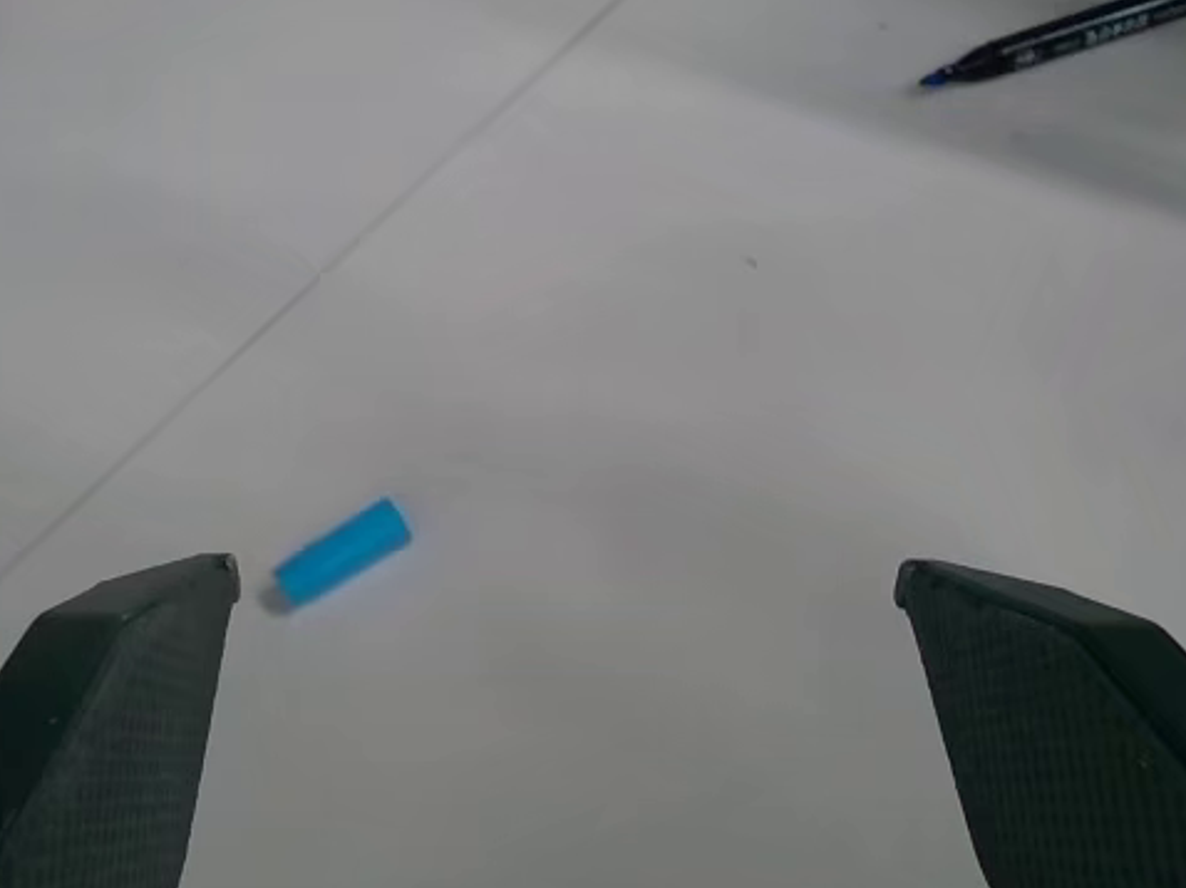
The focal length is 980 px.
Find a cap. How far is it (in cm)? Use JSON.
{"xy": [343, 554], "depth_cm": 22.5}
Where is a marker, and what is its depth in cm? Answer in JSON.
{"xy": [1087, 28], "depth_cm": 28.6}
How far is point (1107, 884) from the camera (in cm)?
6.9
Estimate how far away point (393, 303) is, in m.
0.28
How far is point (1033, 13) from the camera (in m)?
0.30
